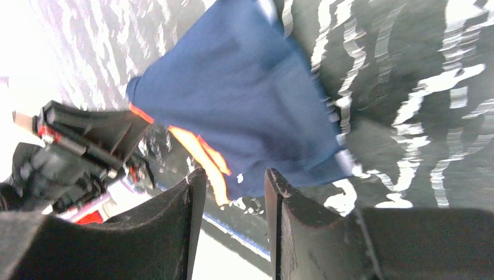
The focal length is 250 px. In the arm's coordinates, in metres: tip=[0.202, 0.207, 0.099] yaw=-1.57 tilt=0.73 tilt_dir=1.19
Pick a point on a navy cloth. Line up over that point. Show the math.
Navy cloth: at (230, 88)
Where the gripper would land: (295, 123)
Offset right in the picture ≈ -0.062 m
Offset up in the picture ≈ 0.013 m
Picture right, in the arm's axes = (cos(yaw), sin(yaw)) = (cos(-1.57), sin(-1.57)) = (0.001, -1.000)
Picture up, in the arm's axes = (-sin(yaw), cos(yaw)) = (1.000, 0.001)
Move = offset right × picture right + offset up × picture up = -0.062 × (0.001, -1.000) + 0.013 × (1.000, 0.001) = (0.013, 0.062) m
New position = tip + move = (0.202, 0.207) + (0.013, 0.062) = (0.215, 0.269) m
Length of the move = √(0.013² + 0.062²) = 0.063 m
Lined up before moving (within 0.02 m)? 0.063 ≥ 0.02, so no
